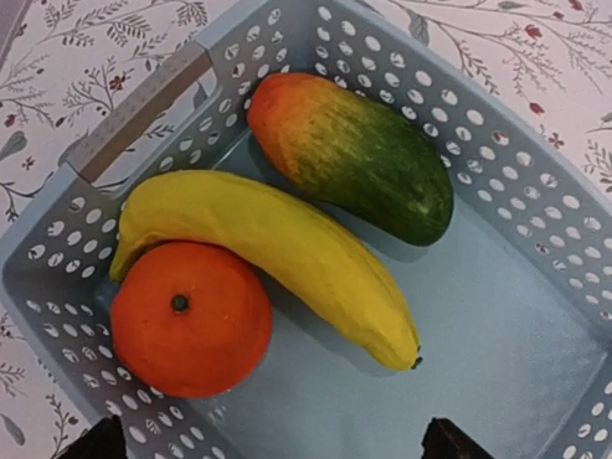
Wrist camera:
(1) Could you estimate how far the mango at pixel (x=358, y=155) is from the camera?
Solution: 19.4 cm
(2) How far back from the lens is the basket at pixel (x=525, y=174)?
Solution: 18.1 cm
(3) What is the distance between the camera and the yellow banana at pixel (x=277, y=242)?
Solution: 17.0 cm
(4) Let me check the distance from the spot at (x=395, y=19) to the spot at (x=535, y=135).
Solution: 16.5 cm
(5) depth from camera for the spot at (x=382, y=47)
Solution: 18.9 cm
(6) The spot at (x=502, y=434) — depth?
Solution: 20.6 cm
